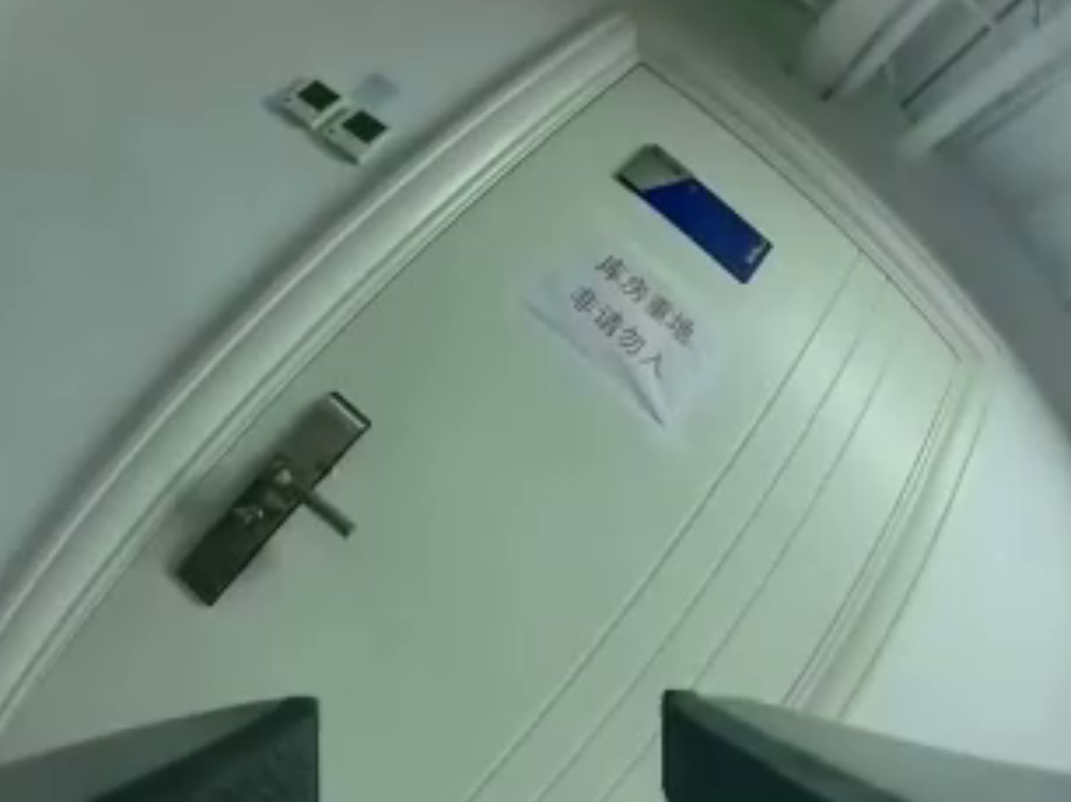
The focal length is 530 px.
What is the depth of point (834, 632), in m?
0.733
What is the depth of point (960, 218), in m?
0.921
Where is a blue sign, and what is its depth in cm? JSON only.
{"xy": [694, 215], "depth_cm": 82.1}
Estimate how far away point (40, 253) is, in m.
0.680
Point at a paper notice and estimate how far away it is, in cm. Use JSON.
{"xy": [624, 334], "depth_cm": 77.2}
